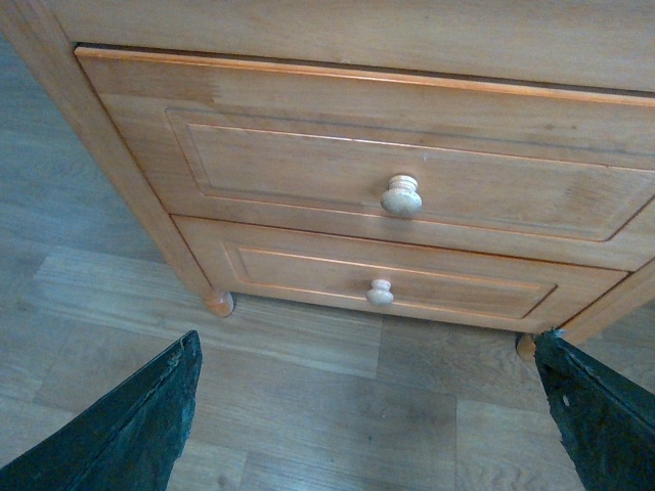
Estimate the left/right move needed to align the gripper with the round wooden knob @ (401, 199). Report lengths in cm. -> 4 cm right, more or less.
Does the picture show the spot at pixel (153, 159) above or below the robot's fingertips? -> The spot at pixel (153, 159) appears above the robot's fingertips in the picture.
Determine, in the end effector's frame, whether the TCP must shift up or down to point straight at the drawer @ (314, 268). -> Go down.
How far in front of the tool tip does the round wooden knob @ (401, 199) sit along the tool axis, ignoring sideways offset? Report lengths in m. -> Still 0.15 m.
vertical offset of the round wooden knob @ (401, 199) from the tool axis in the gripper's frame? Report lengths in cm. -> Move 3 cm down.
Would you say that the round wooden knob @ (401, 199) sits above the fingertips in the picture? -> Yep.
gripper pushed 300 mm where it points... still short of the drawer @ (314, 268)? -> Nope.
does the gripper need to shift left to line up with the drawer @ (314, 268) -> Yep.
